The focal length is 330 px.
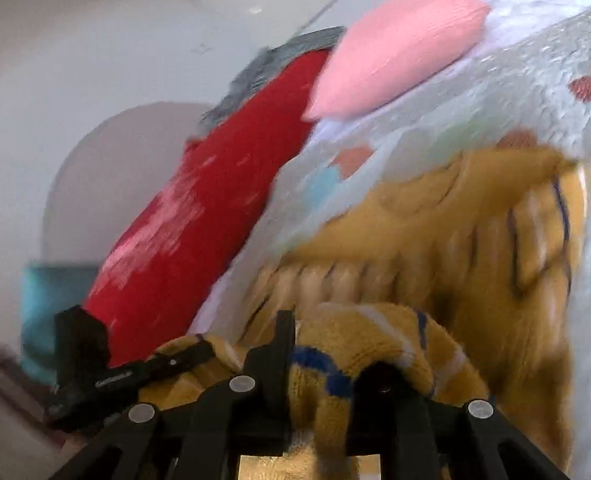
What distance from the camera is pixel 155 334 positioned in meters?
0.63

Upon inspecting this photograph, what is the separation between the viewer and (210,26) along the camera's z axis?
195.5 cm

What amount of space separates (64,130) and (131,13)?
39.21 inches

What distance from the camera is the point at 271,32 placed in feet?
6.50

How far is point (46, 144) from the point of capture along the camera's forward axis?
1.20m

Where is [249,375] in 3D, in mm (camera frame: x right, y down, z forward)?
(-13, 37, 82)

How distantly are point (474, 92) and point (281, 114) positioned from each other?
1.853 feet

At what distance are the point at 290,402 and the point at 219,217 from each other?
62.1cm

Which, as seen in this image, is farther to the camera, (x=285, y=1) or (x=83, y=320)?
(x=285, y=1)

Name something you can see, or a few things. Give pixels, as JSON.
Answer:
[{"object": "sweater", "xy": [421, 230]}]

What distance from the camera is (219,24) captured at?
6.582ft

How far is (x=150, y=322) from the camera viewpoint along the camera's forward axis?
0.62 metres

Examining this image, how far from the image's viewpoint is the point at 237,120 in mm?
813

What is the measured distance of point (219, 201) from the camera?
672mm

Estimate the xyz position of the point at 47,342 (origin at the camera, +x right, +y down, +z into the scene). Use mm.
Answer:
(-638, 264, 627)

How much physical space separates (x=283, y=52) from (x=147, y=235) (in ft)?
3.08

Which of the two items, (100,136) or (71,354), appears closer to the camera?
(71,354)

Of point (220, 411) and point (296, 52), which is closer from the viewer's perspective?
point (220, 411)
